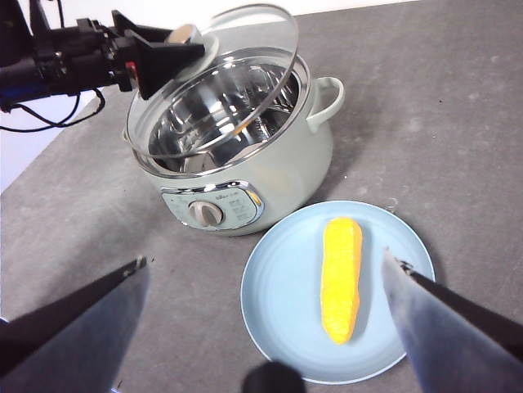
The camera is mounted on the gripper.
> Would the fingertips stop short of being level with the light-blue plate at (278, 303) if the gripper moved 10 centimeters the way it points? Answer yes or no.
Yes
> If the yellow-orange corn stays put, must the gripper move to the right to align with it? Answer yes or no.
Yes
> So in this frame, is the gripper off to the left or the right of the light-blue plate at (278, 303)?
Left
